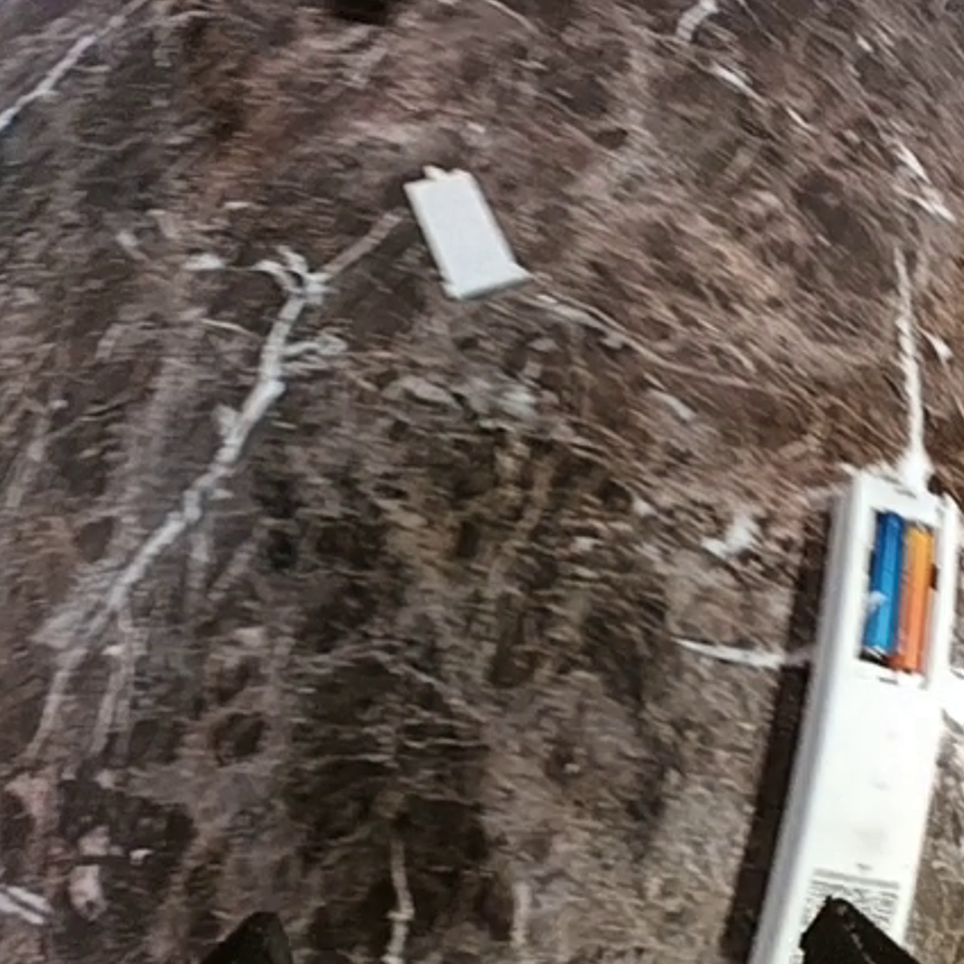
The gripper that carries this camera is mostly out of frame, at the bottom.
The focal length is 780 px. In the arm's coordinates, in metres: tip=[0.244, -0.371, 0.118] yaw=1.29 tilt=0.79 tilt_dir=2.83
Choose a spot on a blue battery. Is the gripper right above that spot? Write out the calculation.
Blue battery: at (883, 587)
Where the gripper would land: (539, 892)
Error right in the picture ≈ 0.098 m
Error up in the picture ≈ 0.076 m
Picture right, in the arm's axes = (cos(yaw), sin(yaw)) = (cos(1.29), sin(1.29)) = (0.277, 0.961)
Picture up, in the arm's axes = (-sin(yaw), cos(yaw)) = (-0.961, 0.277)
Move = error right · picture right + error up · picture up = 0.098 · (0.277, 0.961) + 0.076 · (-0.961, 0.277) = (-0.046, 0.115) m
Goal = tip + move = (0.244, -0.371) + (-0.046, 0.115) = (0.198, -0.256) m
Length of the move = √((-0.046)² + 0.115²) = 0.124 m
Lined up (within 0.02 m)? 0.124 ≥ 0.02, so no
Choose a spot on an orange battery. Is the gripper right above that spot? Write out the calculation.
Orange battery: at (908, 660)
Where the gripper would land: (539, 892)
Error right in the picture ≈ 0.103 m
Error up in the picture ≈ 0.056 m
Picture right, in the arm's axes = (cos(yaw), sin(yaw)) = (cos(1.29), sin(1.29)) = (0.277, 0.961)
Picture up, in the arm's axes = (-sin(yaw), cos(yaw)) = (-0.961, 0.277)
Move = error right · picture right + error up · picture up = 0.103 · (0.277, 0.961) + 0.056 · (-0.961, 0.277) = (-0.025, 0.114) m
Goal = tip + move = (0.244, -0.371) + (-0.025, 0.114) = (0.219, -0.257) m
Length of the move = √((-0.025)² + 0.114²) = 0.117 m
Lined up (within 0.02 m)? 0.117 ≥ 0.02, so no
